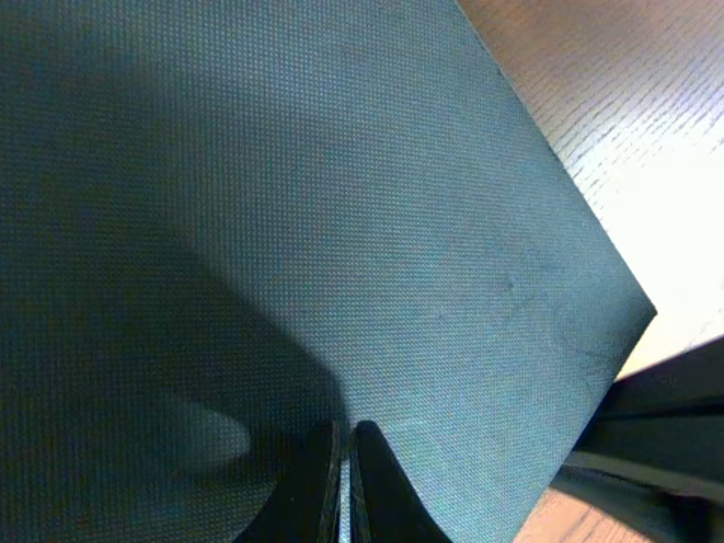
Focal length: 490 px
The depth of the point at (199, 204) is 8.8 centimeters.
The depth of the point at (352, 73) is 10.4 centimeters.
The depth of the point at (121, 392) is 8.1 centimeters.
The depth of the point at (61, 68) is 7.8 centimeters.
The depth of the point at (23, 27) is 7.6 centimeters.
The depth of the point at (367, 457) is 7.6 centimeters.
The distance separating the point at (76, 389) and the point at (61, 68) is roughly 5.3 centimeters.
